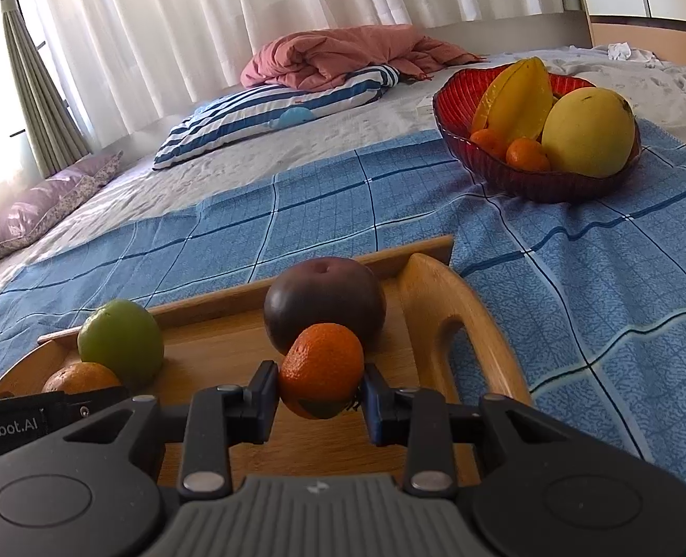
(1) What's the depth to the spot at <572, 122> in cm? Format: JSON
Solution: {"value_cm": 26.2}
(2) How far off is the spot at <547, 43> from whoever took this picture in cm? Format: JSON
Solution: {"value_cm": 126.8}
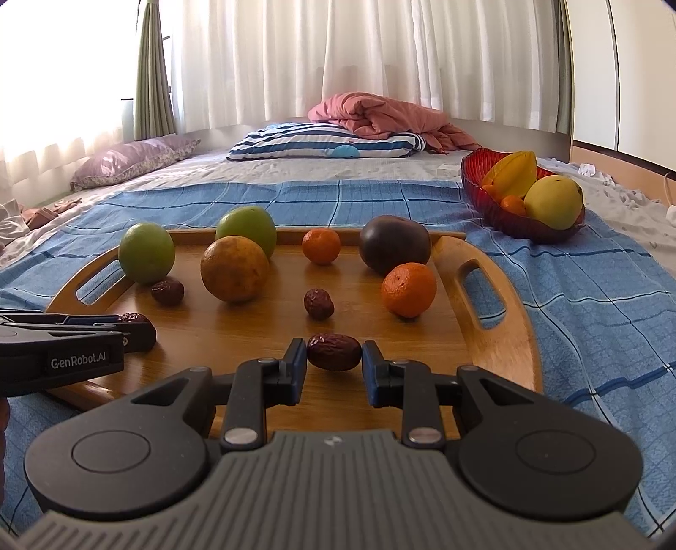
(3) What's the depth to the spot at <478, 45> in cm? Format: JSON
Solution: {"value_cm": 122.7}
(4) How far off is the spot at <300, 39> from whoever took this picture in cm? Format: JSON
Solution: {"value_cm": 132.2}
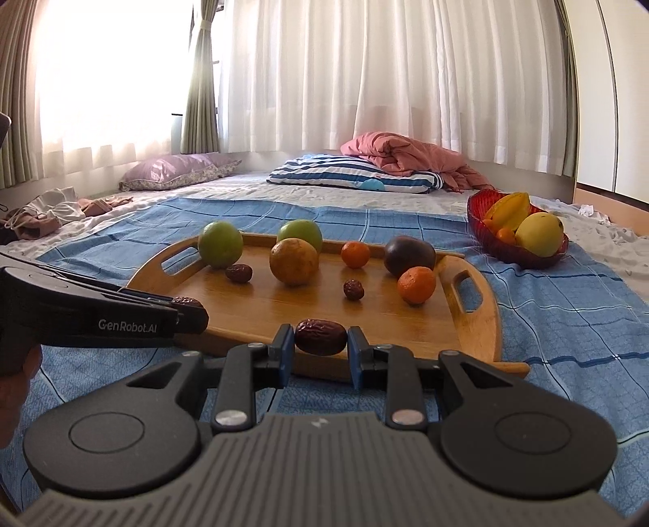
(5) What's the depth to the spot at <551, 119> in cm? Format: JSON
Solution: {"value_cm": 128.8}
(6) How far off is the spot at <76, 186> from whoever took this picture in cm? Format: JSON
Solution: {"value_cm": 100.1}
